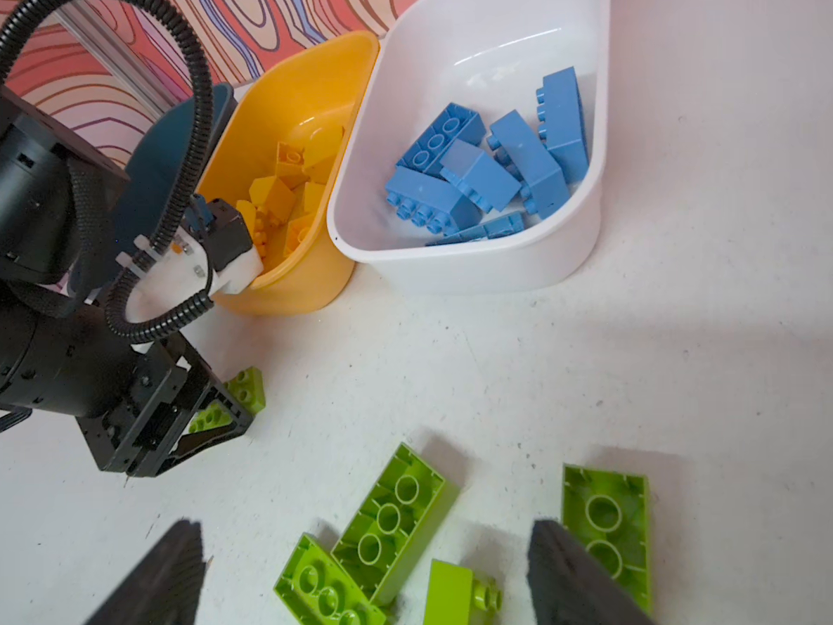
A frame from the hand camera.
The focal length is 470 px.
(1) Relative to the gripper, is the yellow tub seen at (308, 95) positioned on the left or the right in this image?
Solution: left
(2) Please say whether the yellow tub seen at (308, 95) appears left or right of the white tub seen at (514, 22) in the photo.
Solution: left
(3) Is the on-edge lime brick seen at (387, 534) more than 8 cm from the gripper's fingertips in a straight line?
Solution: Yep.
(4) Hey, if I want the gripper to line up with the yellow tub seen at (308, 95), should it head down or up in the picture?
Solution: up
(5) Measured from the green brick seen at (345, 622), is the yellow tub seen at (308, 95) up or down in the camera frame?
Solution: up
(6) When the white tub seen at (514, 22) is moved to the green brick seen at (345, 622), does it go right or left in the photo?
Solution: left
